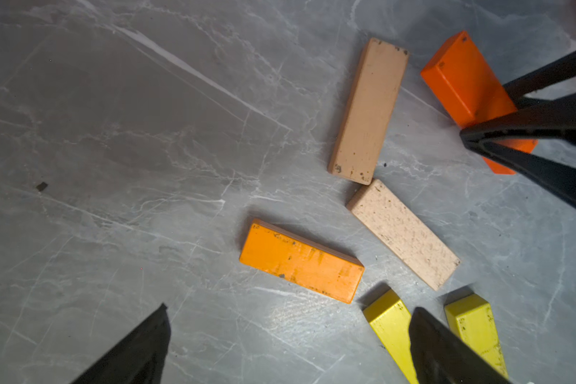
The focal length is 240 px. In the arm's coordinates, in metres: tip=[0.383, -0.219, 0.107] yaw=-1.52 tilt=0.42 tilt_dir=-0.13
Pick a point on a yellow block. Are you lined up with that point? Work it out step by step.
Yellow block: pixel (469, 313)
Going straight down, the gripper lands at: (283, 255)
Error right in the image: about 0.139 m
Error up in the image: about -0.045 m
Image right, in the arm's axes = (cos(yaw), sin(yaw)) = (cos(-1.52), sin(-1.52)) = (0.051, -0.999)
Image up, in the arm's axes = (-sin(yaw), cos(yaw)) = (0.999, 0.051)
Move = error right * image right + error up * image up = 0.139 * (0.051, -0.999) + (-0.045) * (0.999, 0.051) = (-0.038, -0.141) m
New position = tip + move = (0.383, -0.219) + (-0.038, -0.141) = (0.345, -0.360) m
Length of the move = sqrt((-0.038)^2 + (-0.141)^2) = 0.146 m
Lined up (within 0.02 m)? 0.146 >= 0.02, so no
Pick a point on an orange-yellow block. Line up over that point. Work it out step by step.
Orange-yellow block: pixel (276, 252)
Going straight down, the gripper lands at: (283, 255)
Error right in the image: about -0.006 m
Error up in the image: about 0.002 m
Image right, in the arm's axes = (cos(yaw), sin(yaw)) = (cos(-1.52), sin(-1.52)) = (0.051, -0.999)
Image up, in the arm's axes = (-sin(yaw), cos(yaw)) = (0.999, 0.051)
Move = error right * image right + error up * image up = -0.006 * (0.051, -0.999) + 0.002 * (0.999, 0.051) = (0.002, 0.006) m
New position = tip + move = (0.383, -0.219) + (0.002, 0.006) = (0.385, -0.213) m
Length of the move = sqrt(0.002^2 + 0.006^2) = 0.006 m
Lined up already (within 0.02 m)? 0.006 < 0.02, so yes
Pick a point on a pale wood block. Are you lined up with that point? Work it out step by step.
Pale wood block: pixel (377, 208)
Going straight down, the gripper lands at: (283, 255)
Error right in the image: about 0.066 m
Error up in the image: about 0.031 m
Image right, in the arm's axes = (cos(yaw), sin(yaw)) = (cos(-1.52), sin(-1.52)) = (0.051, -0.999)
Image up, in the arm's axes = (-sin(yaw), cos(yaw)) = (0.999, 0.051)
Move = error right * image right + error up * image up = 0.066 * (0.051, -0.999) + 0.031 * (0.999, 0.051) = (0.034, -0.064) m
New position = tip + move = (0.383, -0.219) + (0.034, -0.064) = (0.417, -0.283) m
Length of the move = sqrt(0.034^2 + (-0.064)^2) = 0.072 m
Lined up (within 0.02 m)? 0.072 >= 0.02, so no
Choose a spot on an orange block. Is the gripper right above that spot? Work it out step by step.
Orange block: pixel (457, 74)
Going straight down, the gripper lands at: (283, 255)
Error right in the image: about 0.105 m
Error up in the image: about 0.110 m
Image right, in the arm's axes = (cos(yaw), sin(yaw)) = (cos(-1.52), sin(-1.52)) = (0.051, -0.999)
Image up, in the arm's axes = (-sin(yaw), cos(yaw)) = (0.999, 0.051)
Move = error right * image right + error up * image up = 0.105 * (0.051, -0.999) + 0.110 * (0.999, 0.051) = (0.115, -0.099) m
New position = tip + move = (0.383, -0.219) + (0.115, -0.099) = (0.498, -0.318) m
Length of the move = sqrt(0.115^2 + (-0.099)^2) = 0.152 m
Lined up (within 0.02 m)? 0.152 >= 0.02, so no
